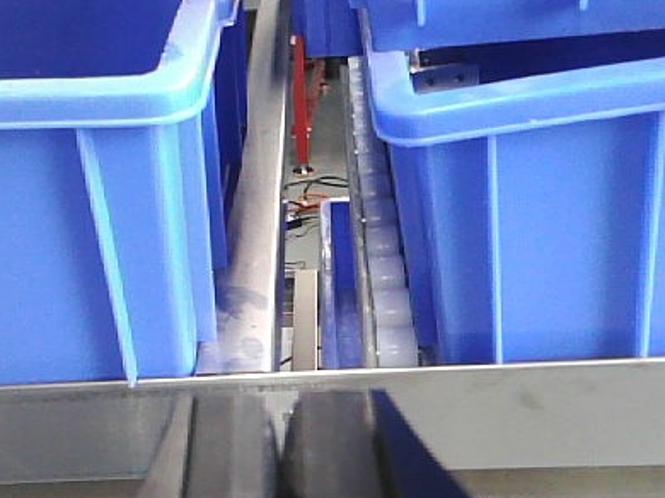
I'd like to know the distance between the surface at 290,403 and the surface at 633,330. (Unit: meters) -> Around 0.163 meters
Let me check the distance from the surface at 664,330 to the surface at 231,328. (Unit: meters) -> Around 0.209 meters
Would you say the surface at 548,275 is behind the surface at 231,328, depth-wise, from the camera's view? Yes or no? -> No
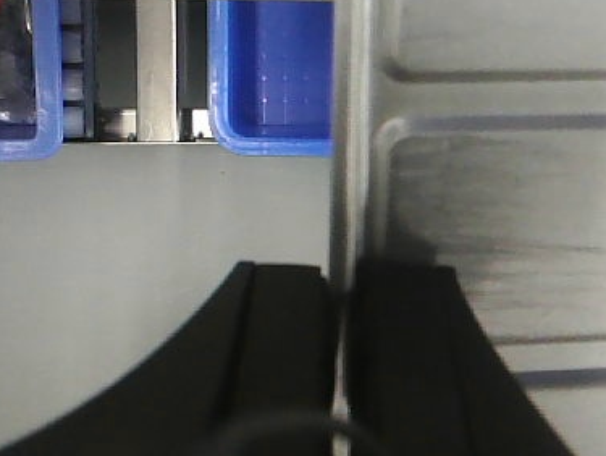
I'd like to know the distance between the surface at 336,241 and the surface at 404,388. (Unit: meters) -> Around 0.041 meters
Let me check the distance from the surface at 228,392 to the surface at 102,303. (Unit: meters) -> Around 0.988 meters
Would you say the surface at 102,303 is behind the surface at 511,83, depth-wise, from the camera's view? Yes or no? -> Yes
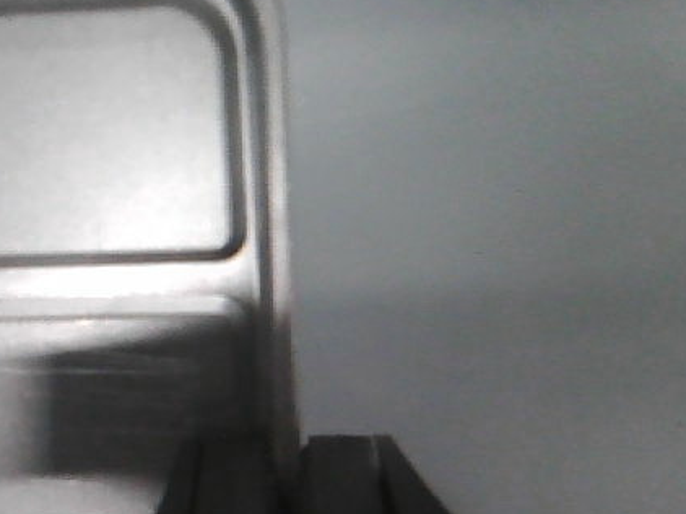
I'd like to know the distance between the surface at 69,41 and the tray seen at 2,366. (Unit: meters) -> Around 0.057 meters
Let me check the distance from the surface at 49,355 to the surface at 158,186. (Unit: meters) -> Around 0.036 meters
